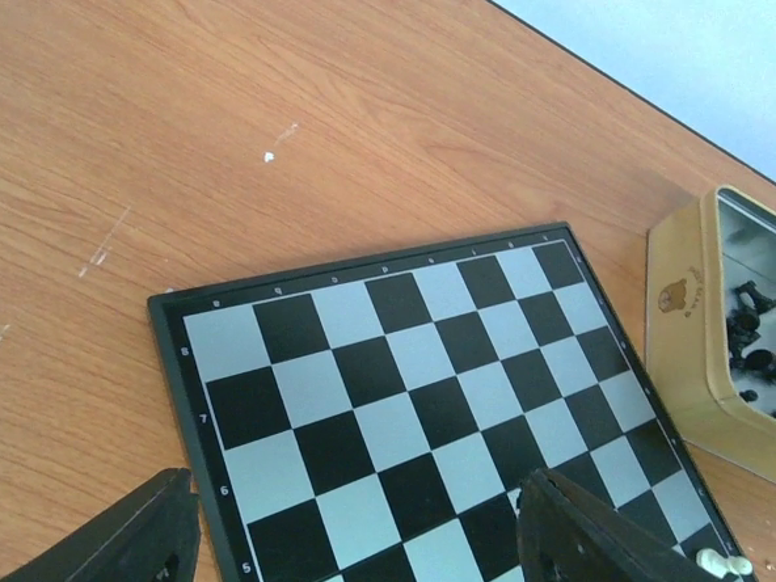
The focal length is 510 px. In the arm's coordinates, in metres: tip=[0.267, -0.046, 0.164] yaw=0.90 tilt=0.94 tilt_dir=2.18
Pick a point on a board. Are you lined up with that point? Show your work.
Board: at (370, 405)
Spot straight below the gripper: (240, 535)
Gap right in the image: about 0.057 m
Gap up in the image: about 0.060 m
Image right, in the arm's axes = (cos(yaw), sin(yaw)) = (cos(0.90), sin(0.90)) = (0.622, 0.783)
Image up, in the arm's axes = (-sin(yaw), cos(yaw)) = (-0.783, 0.622)
Move = gap right * image right + gap up * image up = 0.057 * (0.622, 0.783) + 0.060 * (-0.783, 0.622) = (-0.012, 0.082) m
Goal = tip + move = (0.267, -0.046) + (-0.012, 0.082) = (0.255, 0.036) m
Length of the move = sqrt((-0.012)^2 + 0.082^2) = 0.083 m
Lined up (within 0.02 m)? 0.083 >= 0.02, so no
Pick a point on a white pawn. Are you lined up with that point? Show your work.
White pawn: at (728, 564)
Spot straight below the gripper: (240, 535)
Gap right in the image: about 0.259 m
Gap up in the image: about -0.011 m
Image right, in the arm's axes = (cos(yaw), sin(yaw)) = (cos(0.90), sin(0.90)) = (0.622, 0.783)
Image up, in the arm's axes = (-sin(yaw), cos(yaw)) = (-0.783, 0.622)
Move = gap right * image right + gap up * image up = 0.259 * (0.622, 0.783) + (-0.011) * (-0.783, 0.622) = (0.170, 0.196) m
Goal = tip + move = (0.267, -0.046) + (0.170, 0.196) = (0.437, 0.150) m
Length of the move = sqrt(0.170^2 + 0.196^2) = 0.259 m
Lined up (within 0.02 m)? 0.259 >= 0.02, so no
